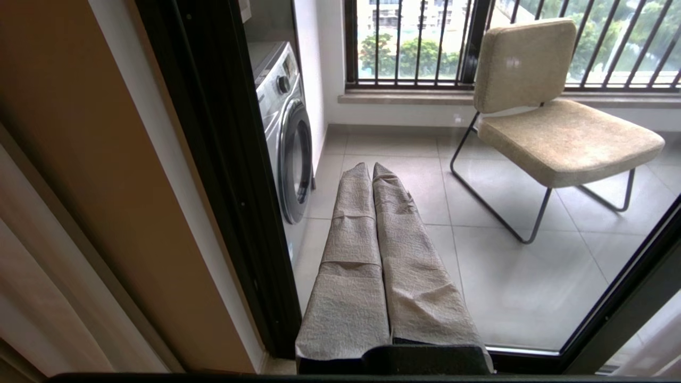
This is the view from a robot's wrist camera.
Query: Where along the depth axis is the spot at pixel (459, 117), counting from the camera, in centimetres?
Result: The spot at pixel (459, 117) sits about 207.7 cm away.
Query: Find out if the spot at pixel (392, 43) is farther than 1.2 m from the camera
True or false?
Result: true
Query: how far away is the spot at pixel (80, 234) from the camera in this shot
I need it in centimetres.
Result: Depth: 67.1 cm.
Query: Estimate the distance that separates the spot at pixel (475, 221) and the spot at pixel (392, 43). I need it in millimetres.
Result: 1128 mm or so.
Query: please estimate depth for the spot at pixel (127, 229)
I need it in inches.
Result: I'd say 26.6 in.
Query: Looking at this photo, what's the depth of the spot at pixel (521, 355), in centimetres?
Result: I'd estimate 113.5 cm.
